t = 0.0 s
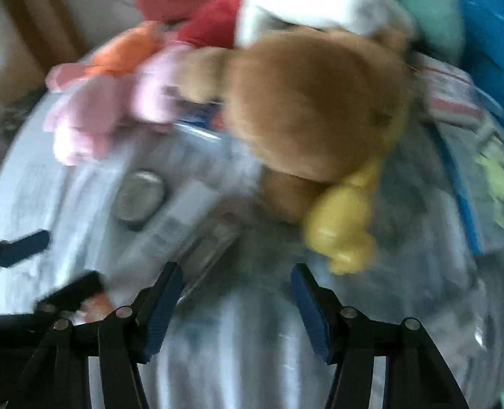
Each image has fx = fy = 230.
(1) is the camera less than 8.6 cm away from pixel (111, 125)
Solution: no
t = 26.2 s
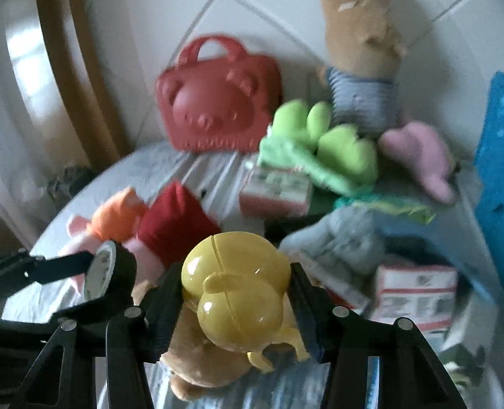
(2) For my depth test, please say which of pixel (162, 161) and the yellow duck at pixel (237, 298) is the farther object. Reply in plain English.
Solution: Of pixel (162, 161) and the yellow duck at pixel (237, 298), the more remote from the camera is pixel (162, 161).
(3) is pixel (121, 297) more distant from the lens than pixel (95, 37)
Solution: no
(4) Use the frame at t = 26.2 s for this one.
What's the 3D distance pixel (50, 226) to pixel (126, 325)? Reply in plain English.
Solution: Going straight from pixel (50, 226) to pixel (126, 325) covers 61.2 cm.
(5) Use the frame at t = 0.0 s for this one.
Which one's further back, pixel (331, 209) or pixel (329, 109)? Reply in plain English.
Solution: Of pixel (331, 209) and pixel (329, 109), the camera is farther from pixel (331, 209).
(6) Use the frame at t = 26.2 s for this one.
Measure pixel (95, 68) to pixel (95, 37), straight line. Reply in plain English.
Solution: As the crow flies, pixel (95, 68) to pixel (95, 37) is 12.6 cm.
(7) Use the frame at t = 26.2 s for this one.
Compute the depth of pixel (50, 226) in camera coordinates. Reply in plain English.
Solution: The camera is separated from pixel (50, 226) by 43.1 cm.
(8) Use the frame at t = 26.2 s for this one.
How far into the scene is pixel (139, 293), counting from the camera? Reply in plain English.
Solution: The z-distance from the camera to pixel (139, 293) is 20.2 cm.
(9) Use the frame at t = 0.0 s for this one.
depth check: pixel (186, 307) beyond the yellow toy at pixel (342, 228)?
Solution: yes
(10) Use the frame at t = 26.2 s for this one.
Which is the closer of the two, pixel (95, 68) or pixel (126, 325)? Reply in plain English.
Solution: Of pixel (126, 325) and pixel (95, 68), the one nearer the lens is pixel (126, 325).
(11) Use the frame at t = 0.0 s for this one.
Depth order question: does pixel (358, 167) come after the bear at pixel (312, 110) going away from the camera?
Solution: yes
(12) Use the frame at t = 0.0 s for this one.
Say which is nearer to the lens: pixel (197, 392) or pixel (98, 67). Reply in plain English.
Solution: Between pixel (197, 392) and pixel (98, 67), the one closer to the camera is pixel (197, 392).
